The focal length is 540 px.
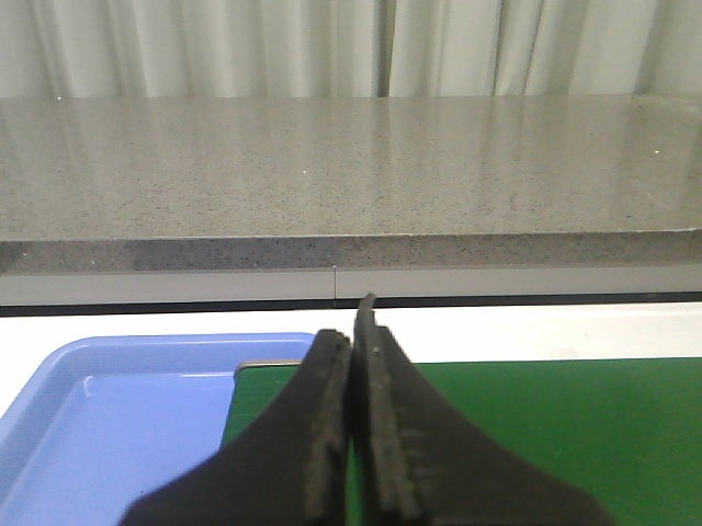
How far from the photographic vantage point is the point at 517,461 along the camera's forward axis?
0.065 m

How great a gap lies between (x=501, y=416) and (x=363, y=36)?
852mm

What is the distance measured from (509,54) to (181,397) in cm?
90.8

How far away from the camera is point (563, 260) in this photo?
1.888 ft

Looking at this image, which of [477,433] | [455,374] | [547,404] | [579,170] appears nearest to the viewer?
[477,433]

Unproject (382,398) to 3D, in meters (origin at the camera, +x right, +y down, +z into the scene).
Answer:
(0.005, 0.024, 0.082)

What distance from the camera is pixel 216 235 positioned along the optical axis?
0.565 m

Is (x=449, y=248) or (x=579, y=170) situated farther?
(x=579, y=170)

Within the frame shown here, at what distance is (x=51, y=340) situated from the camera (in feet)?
1.842

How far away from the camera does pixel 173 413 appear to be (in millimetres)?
469

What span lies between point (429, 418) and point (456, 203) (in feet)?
1.876

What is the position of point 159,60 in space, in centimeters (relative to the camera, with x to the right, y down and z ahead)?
(-38.7, -35.8, 108.9)

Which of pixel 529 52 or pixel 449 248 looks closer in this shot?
pixel 449 248

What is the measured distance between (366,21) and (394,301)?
0.643 m

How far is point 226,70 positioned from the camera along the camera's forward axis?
3.530ft

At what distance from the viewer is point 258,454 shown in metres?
0.068

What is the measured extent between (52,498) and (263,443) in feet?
1.377

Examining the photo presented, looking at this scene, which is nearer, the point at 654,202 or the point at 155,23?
the point at 654,202

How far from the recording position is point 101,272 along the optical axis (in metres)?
0.578

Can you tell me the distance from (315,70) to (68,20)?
47.5 centimetres

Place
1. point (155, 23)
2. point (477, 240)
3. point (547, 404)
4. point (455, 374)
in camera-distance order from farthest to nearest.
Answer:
point (155, 23)
point (477, 240)
point (455, 374)
point (547, 404)

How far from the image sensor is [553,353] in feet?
1.768

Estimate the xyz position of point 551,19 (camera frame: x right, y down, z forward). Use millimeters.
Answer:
(384, -424, 1046)
